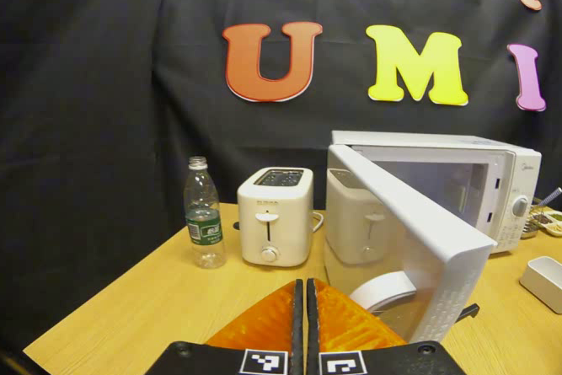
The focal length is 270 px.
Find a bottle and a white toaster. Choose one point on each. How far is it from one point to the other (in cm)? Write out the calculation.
Bottle: at (201, 195), depth ≈ 38.7 cm
White toaster: at (276, 190), depth ≈ 41.9 cm
Gap in the image plane ≈ 11.4 cm
Depth gap = 41.9 − 38.7 = 3.2 cm
Distance = √(gap in the image plane² + depth gap²) = √(11.4² + 3.2²) = 11.8 cm
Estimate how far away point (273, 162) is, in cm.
77.7
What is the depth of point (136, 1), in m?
0.545
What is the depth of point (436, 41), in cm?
74.8
